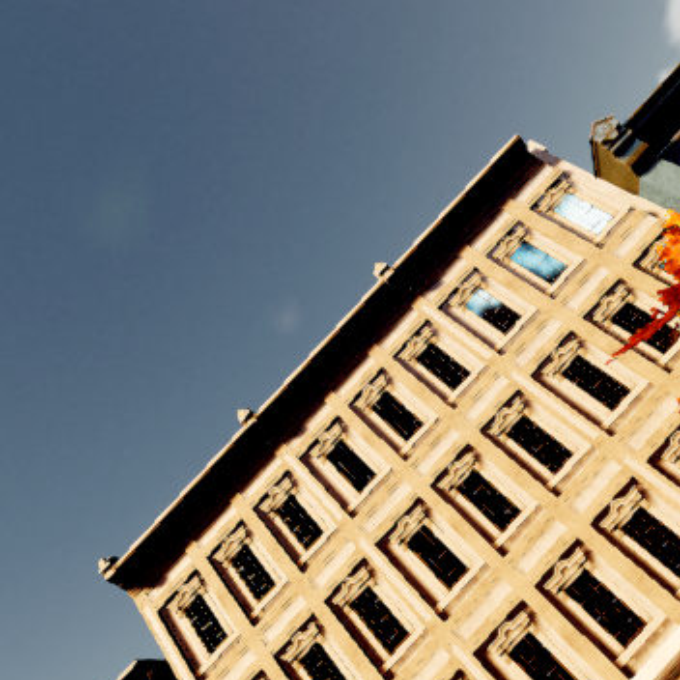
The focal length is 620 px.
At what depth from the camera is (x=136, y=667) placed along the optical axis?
15.4 metres

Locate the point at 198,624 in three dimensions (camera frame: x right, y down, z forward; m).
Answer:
(-3.28, 6.74, 14.43)

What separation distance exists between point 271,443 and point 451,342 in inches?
201

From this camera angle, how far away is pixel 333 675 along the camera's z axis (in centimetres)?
1251

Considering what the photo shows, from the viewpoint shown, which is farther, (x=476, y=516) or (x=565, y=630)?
(x=476, y=516)

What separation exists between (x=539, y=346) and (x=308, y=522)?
6.71 metres

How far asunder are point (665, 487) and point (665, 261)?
512 cm

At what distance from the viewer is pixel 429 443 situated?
44.8 ft

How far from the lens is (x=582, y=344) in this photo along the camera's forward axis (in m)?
13.3

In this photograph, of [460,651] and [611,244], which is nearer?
[460,651]

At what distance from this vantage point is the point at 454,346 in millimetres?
14674

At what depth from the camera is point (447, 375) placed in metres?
14.4

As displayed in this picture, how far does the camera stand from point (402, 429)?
1431 centimetres

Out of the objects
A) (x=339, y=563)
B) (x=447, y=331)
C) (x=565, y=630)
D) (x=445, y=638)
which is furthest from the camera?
(x=447, y=331)

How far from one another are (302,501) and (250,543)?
64.3 inches

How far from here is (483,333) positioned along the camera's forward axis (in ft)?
47.5

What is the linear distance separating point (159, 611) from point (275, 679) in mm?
3745

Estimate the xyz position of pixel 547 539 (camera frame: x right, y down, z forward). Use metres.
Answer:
(4.14, 3.96, 11.69)

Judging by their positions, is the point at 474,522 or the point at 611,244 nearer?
the point at 474,522

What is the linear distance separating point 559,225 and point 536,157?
2.08 meters

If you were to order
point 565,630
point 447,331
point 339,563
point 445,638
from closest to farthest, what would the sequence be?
point 565,630
point 445,638
point 339,563
point 447,331

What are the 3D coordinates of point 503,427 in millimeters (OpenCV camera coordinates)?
(3620, 1936, 13174)

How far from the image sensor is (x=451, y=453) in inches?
525
